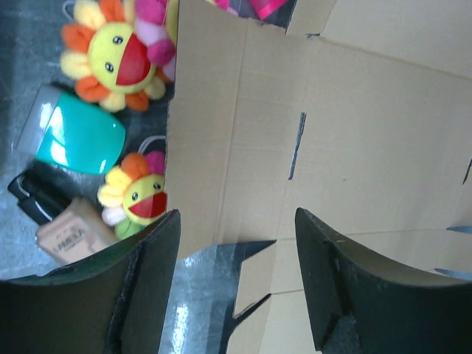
Of the cardboard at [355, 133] and the small bottle, the fingers are closer to the small bottle.
The gap between the jaw tips and the plush flowers is about 4 inches.
